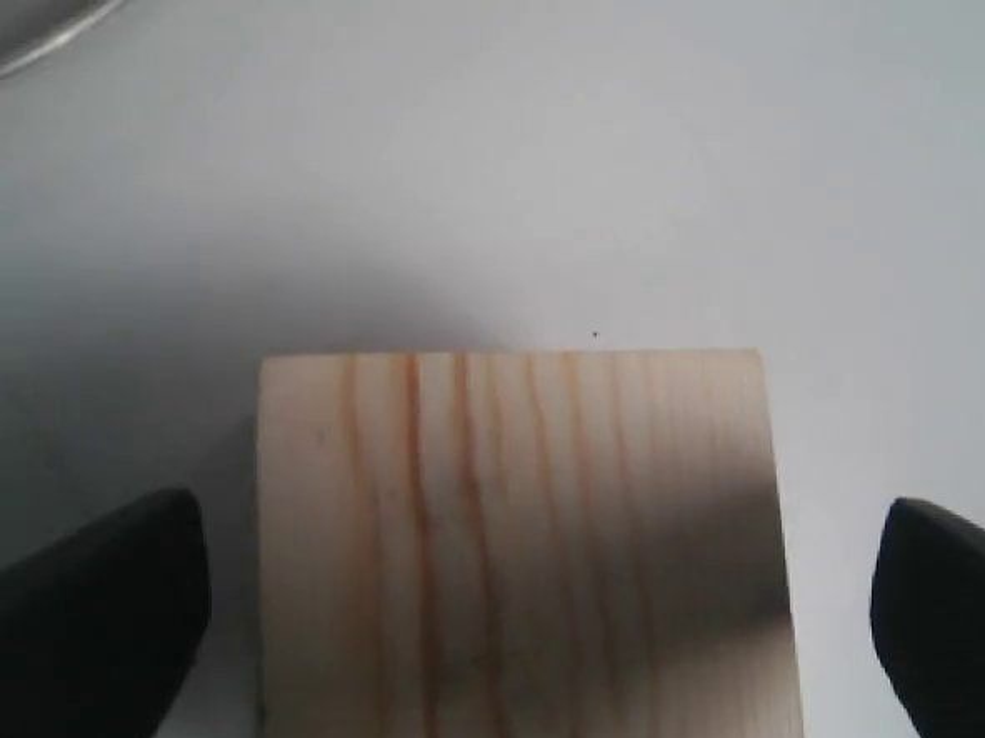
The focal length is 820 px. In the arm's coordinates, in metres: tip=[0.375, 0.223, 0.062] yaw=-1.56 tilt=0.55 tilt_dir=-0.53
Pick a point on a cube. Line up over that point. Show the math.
Cube: pixel (500, 467)
Spot straight below the gripper: (542, 596)
Error right in the image ≈ -0.009 m
Error up in the image ≈ 0.019 m
Image right, in the arm's axes = (cos(yaw), sin(yaw)) = (cos(-1.56), sin(-1.56)) = (0.011, -1.000)
Image up, in the arm's axes = (-sin(yaw), cos(yaw)) = (1.000, 0.011)
Move = error right * image right + error up * image up = -0.009 * (0.011, -1.000) + 0.019 * (1.000, 0.011) = (0.019, 0.009) m
Goal = tip + move = (0.375, 0.223) + (0.019, 0.009) = (0.394, 0.232) m
Length of the move = sqrt(0.019^2 + 0.009^2) = 0.021 m
Lined up before the move (within 0.02 m)? 0.021 >= 0.02, so no
